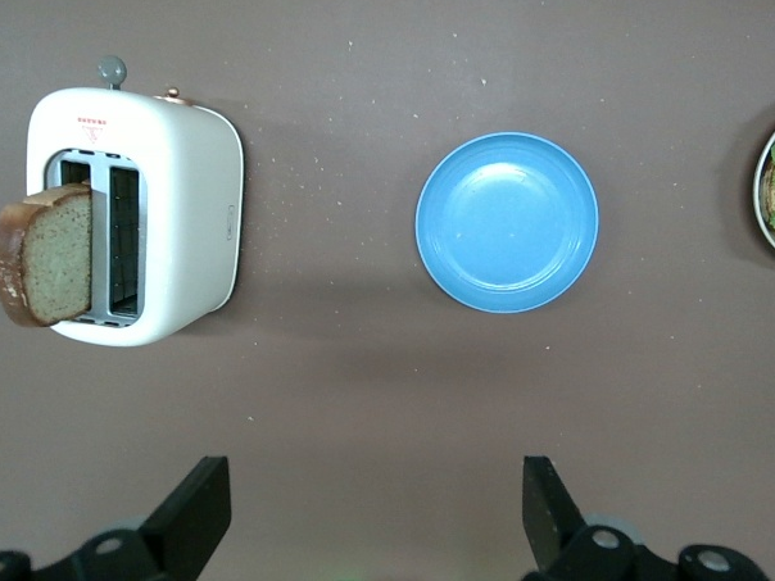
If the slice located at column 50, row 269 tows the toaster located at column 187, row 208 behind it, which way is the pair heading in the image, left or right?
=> left
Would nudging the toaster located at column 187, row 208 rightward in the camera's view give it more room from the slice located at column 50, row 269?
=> yes
